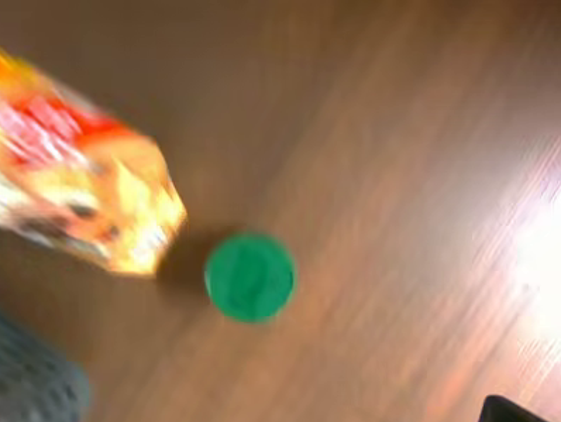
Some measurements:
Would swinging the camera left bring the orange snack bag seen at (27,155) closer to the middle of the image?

yes

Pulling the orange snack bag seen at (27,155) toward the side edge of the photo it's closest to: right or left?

left

